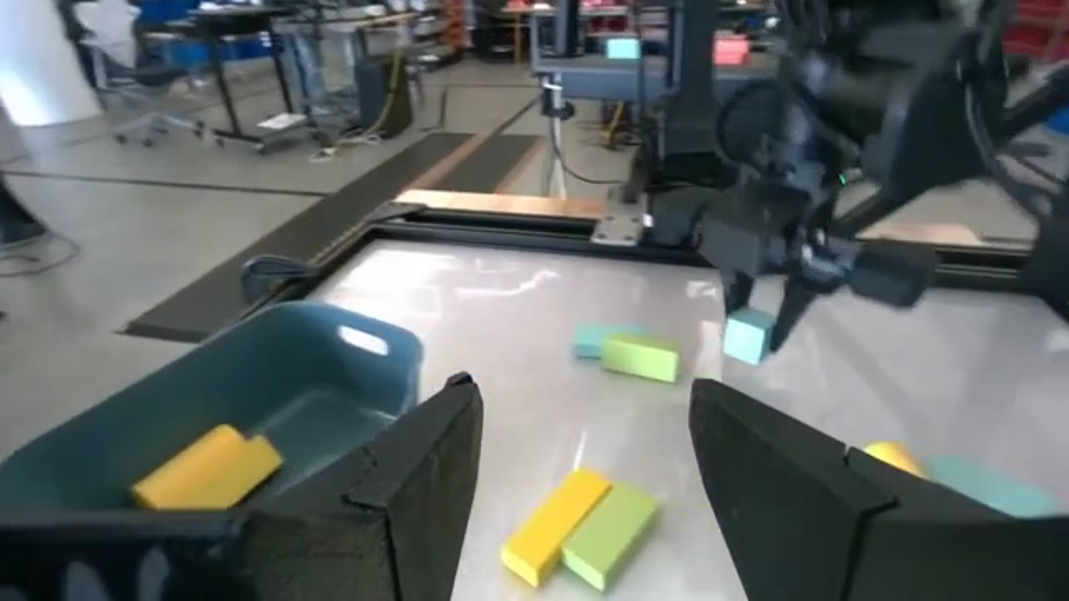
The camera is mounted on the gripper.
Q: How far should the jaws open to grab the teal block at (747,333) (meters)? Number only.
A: 0.031
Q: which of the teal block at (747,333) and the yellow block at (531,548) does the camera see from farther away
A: teal block
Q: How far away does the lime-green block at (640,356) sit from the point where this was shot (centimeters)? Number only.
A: 43.8
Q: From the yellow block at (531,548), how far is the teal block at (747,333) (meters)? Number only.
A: 0.216
